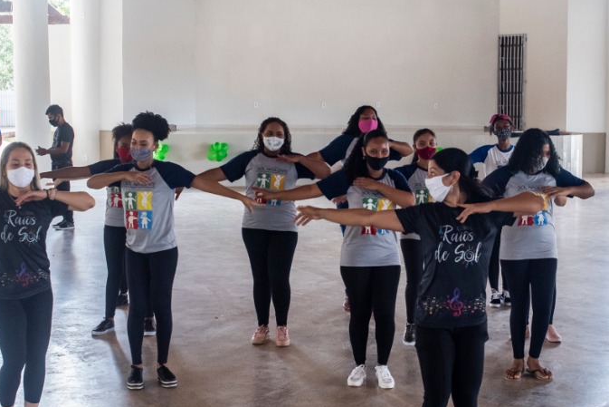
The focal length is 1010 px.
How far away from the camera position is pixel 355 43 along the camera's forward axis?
20592 mm

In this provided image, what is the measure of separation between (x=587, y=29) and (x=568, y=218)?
25.4ft

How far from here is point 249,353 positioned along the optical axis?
702 centimetres

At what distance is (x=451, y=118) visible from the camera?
67.8 ft

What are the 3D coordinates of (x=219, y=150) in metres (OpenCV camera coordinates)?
(-1.60, -1.01, 19.22)

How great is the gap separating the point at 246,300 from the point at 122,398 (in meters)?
2.91

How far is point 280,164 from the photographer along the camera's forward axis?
6.80m

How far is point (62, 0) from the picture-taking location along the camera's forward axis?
3947cm

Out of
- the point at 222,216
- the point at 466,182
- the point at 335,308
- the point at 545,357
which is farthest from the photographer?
the point at 222,216

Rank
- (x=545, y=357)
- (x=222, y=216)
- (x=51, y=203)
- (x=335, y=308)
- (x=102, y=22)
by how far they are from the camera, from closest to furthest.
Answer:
(x=51, y=203) → (x=545, y=357) → (x=335, y=308) → (x=222, y=216) → (x=102, y=22)

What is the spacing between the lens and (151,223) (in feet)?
19.5

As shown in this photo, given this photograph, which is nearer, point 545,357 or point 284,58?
point 545,357

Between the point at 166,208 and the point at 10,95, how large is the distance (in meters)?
30.8

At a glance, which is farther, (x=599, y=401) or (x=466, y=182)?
(x=599, y=401)

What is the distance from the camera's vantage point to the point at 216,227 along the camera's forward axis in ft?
44.7

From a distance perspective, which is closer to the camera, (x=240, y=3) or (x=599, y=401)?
(x=599, y=401)

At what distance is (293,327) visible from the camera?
25.7 ft

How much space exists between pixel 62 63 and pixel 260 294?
59.2 ft

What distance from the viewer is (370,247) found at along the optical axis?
5857mm

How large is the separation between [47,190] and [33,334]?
712 millimetres

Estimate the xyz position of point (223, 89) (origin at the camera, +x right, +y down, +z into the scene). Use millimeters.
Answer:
(-1639, -2334, 20821)

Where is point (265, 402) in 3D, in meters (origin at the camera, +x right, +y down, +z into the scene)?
(-0.22, 1.15, 5.87)

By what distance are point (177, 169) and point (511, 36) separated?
16.0 m
